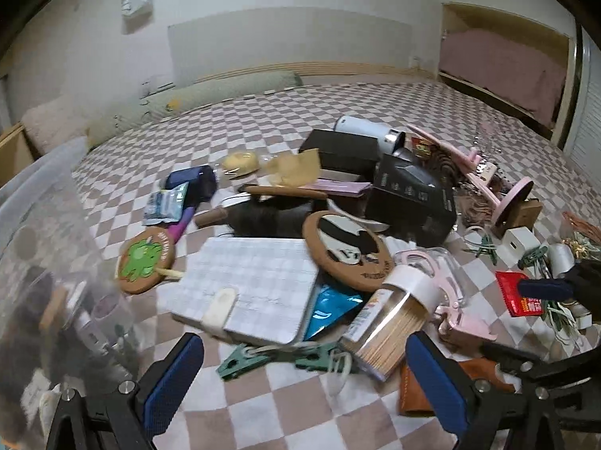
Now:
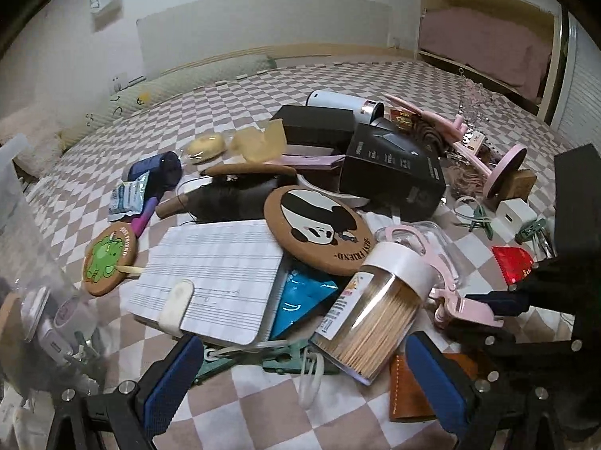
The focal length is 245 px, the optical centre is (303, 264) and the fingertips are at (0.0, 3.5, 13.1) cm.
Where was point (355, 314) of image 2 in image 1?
[376, 322]
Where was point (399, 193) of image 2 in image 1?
[415, 221]
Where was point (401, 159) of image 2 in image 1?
[419, 191]
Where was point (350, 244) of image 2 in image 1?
[373, 265]
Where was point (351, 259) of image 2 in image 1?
[374, 278]
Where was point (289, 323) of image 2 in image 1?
[320, 328]
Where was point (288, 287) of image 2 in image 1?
[320, 298]
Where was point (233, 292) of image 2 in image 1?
[273, 300]
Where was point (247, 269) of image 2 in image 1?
[286, 281]
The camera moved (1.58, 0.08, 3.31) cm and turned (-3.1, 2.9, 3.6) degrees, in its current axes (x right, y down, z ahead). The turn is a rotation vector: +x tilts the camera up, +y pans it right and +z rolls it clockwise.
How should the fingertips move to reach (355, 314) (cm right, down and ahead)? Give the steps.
In image 1: (376, 322)
Lens distortion: too large to triangulate
Depth by eye ≈ 13.6 cm
Right of the camera ≈ 3.0 cm
Down from the camera ≈ 2.9 cm
Offset = (right, down, depth) − fingertips = (3.0, 2.9, 13.6) − (0.0, 3.5, 13.1) = (3.0, -0.6, 0.5) cm
Is that point where the fingertips would close? maybe
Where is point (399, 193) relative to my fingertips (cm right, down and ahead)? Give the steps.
In image 1: (415, 221)
Lens distortion: small
Without the rotation = (415, 221) rotated by (3.1, -2.9, -3.6) degrees = (398, 202)
Disparity in y = 202 − 193 = 9 px, too small to triangulate
Depth by eye ≈ 21.3 cm
Right of the camera ≈ 9.1 cm
Down from the camera ≈ -6.8 cm
Offset = (right, down, depth) − fingertips = (9.1, -6.8, 21.3) − (0.0, 3.5, 13.1) = (9.1, -10.3, 8.2) cm
Is that point where the fingertips would close? no
